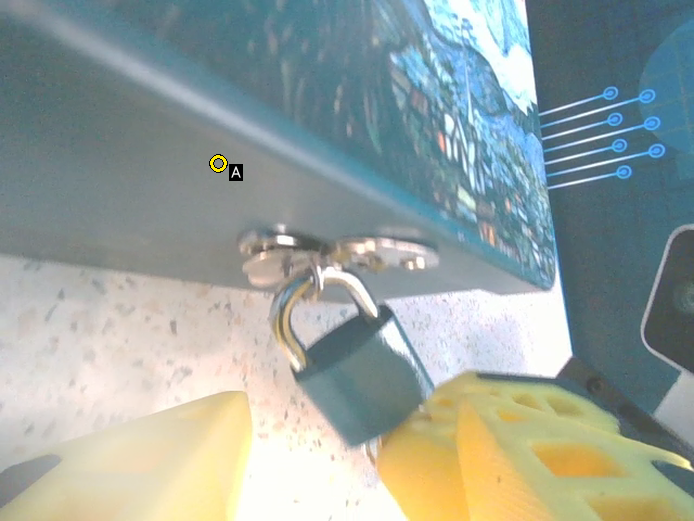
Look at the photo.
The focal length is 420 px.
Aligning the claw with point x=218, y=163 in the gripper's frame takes 0.02 metres left and 0.06 metres up.
